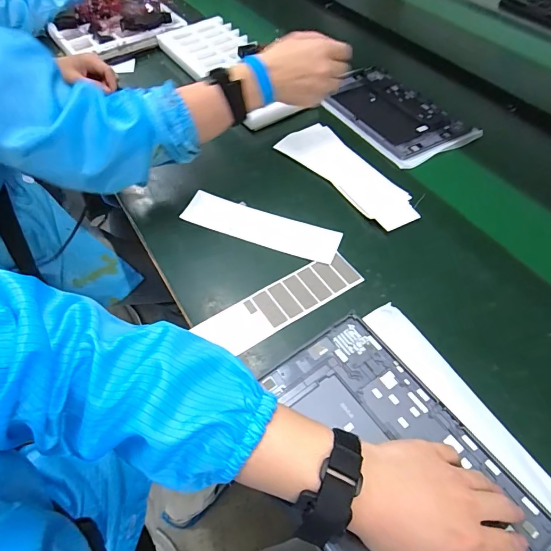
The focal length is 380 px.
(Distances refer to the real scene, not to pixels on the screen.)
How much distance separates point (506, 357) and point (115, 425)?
0.389m

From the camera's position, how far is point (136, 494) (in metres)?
0.445

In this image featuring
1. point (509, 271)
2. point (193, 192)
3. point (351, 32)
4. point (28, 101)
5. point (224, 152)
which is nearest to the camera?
point (28, 101)

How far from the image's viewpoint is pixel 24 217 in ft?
2.183

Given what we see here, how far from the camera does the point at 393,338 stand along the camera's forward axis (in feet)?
1.351

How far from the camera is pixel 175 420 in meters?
0.244

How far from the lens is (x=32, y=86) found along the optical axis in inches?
15.68

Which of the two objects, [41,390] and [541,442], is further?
[541,442]

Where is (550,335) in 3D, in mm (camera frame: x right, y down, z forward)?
(305, 66, 422)

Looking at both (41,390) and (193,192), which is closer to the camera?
(41,390)

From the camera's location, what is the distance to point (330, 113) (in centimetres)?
66.1

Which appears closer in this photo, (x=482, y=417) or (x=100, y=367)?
(x=100, y=367)

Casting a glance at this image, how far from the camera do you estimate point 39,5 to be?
33.04 inches

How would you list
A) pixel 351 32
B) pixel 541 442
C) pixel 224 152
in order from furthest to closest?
1. pixel 351 32
2. pixel 224 152
3. pixel 541 442

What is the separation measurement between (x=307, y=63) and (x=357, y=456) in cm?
46.0

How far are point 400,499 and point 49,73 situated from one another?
1.671 ft

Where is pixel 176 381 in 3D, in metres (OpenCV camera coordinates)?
(-0.067, 0.071, 0.255)

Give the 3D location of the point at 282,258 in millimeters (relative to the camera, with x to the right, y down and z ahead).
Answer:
(9, -21, 486)

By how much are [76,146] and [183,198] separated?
0.527 feet

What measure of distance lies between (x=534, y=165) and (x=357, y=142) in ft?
1.191

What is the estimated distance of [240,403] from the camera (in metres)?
0.263

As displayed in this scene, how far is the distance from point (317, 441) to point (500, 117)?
0.740 m

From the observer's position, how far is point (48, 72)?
40.4 centimetres
